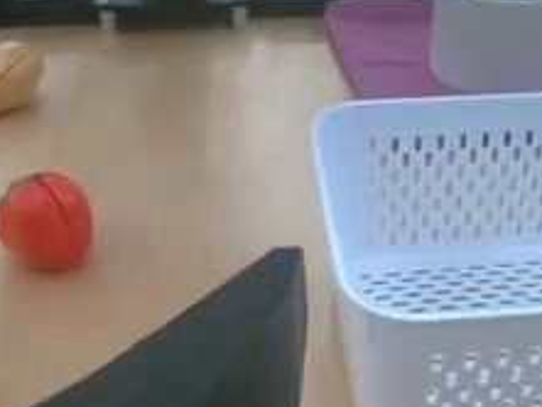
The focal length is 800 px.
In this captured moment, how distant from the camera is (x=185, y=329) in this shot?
82mm

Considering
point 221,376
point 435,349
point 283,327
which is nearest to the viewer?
point 221,376

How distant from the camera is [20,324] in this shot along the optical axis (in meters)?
0.39

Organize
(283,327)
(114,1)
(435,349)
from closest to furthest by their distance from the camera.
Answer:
(283,327)
(435,349)
(114,1)

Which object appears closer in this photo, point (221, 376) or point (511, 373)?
point (221, 376)

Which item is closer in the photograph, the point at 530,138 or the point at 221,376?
the point at 221,376

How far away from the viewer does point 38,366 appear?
0.36m

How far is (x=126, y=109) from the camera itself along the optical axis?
0.56 metres

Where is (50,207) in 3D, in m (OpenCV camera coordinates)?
(-0.104, 0.001, 0.402)

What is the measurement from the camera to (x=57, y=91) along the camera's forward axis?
587mm

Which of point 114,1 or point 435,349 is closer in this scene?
point 435,349

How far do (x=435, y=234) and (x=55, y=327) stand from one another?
186mm

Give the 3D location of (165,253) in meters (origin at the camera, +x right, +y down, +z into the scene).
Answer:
(-0.052, 0.026, 0.425)

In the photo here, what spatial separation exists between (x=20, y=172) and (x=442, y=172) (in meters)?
0.26

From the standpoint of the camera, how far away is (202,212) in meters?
0.45

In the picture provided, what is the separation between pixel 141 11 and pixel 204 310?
61.6 cm

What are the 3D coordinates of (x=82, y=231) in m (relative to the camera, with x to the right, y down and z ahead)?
(-0.091, 0.013, 0.412)

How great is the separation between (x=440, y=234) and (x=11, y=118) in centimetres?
30.7

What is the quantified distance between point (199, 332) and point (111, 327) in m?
0.31

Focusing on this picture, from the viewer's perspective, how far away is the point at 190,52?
64.1 centimetres

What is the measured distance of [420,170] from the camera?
0.39m

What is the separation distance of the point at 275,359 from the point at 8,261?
1.172 ft

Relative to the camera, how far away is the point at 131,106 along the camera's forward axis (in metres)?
0.56
